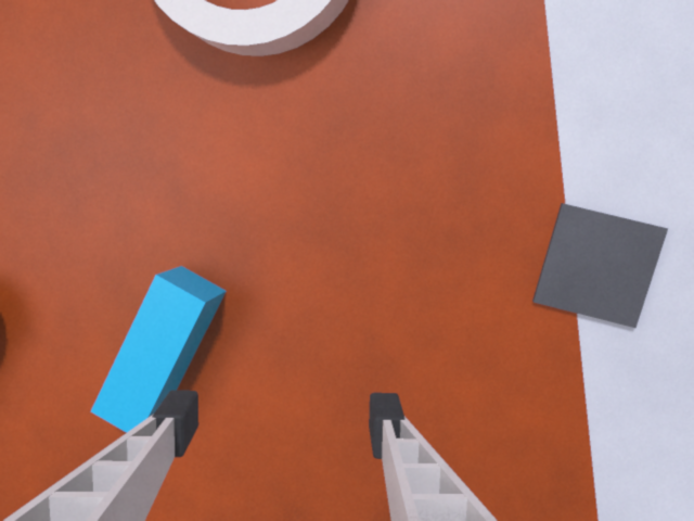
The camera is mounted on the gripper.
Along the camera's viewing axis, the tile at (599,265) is 284 millimeters out.
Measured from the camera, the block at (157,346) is 290 millimeters away.
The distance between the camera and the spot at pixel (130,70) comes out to 305 millimeters.
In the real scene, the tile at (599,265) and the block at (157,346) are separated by 216 millimeters, point to point.
